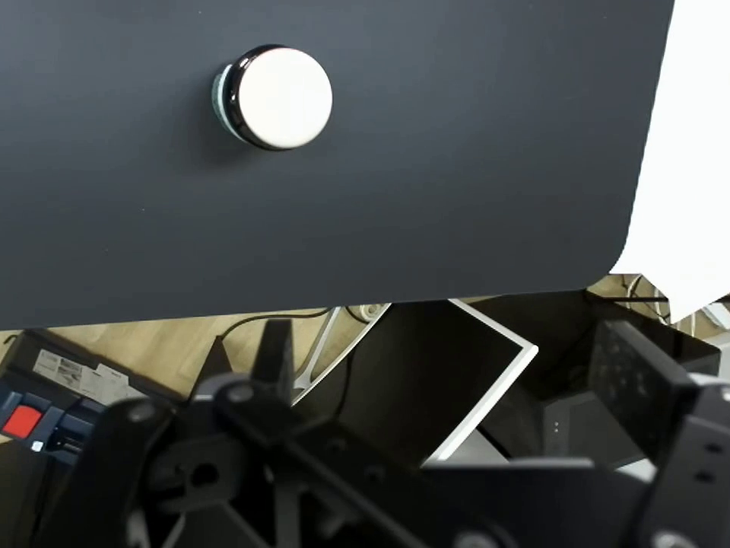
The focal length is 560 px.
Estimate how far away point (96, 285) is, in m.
0.427
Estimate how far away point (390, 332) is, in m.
1.246
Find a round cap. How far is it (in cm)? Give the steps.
Location: (283, 88)
Edges: (263, 53), (307, 142)
Size in pixels = sqrt((307 - 263)^2 + (142 - 53)^2) = 99 px
Actual size: about 5.4 cm
Distance = focal length * actual size / size in pixels = 560 * 5.4 / 99 = 30.5 cm
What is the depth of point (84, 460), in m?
0.093
